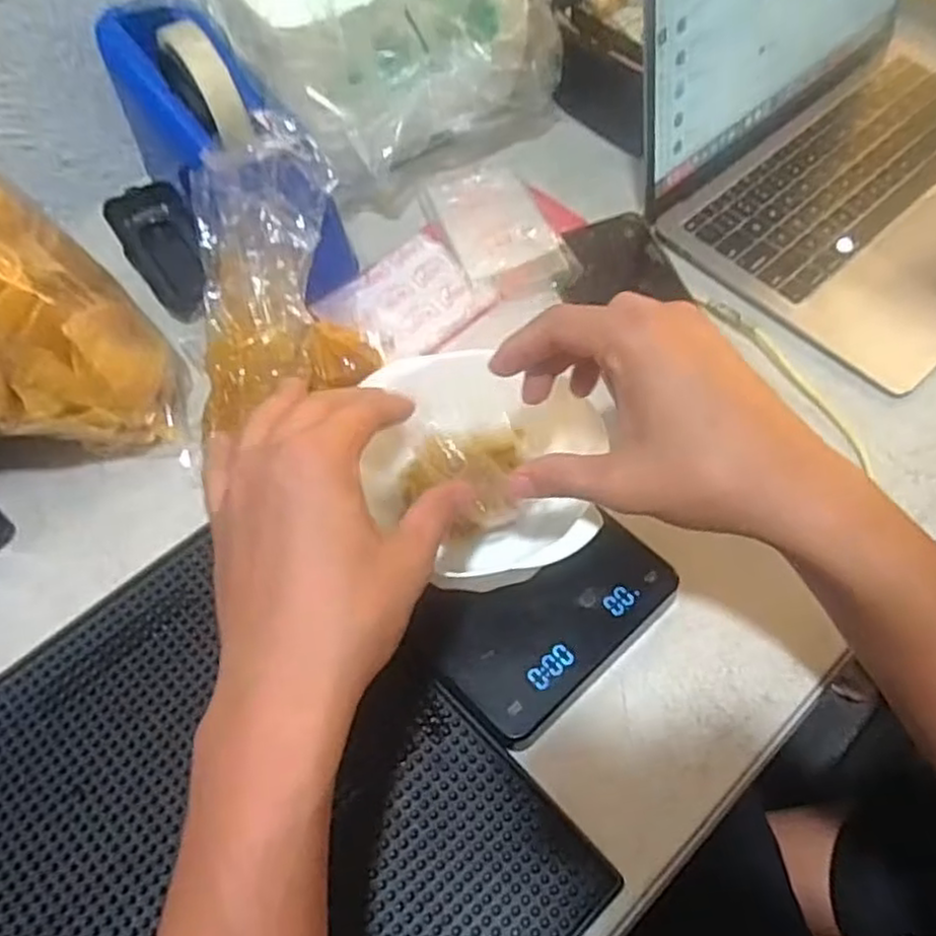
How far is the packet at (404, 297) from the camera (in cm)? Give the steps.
Edge pixels: (329, 320), (438, 237)
Physical size ≈ 9.3 cm
Apparent size = √((438 - 329)² + (320 - 237)²) = 137 px
Focal length ≈ 740 px
Depth = focal length · physical size / apparent size = 740 · 9.3 / 137 = 50.2 cm
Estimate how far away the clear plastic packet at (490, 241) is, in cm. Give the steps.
Edge pixels: (456, 172), (537, 293)
Physical size ≈ 10.4 cm
Apparent size = √((537 - 456)² + (293 - 172)²) = 146 px
Depth = focal length · physical size / apparent size = 740 · 10.4 / 146 = 52.7 cm
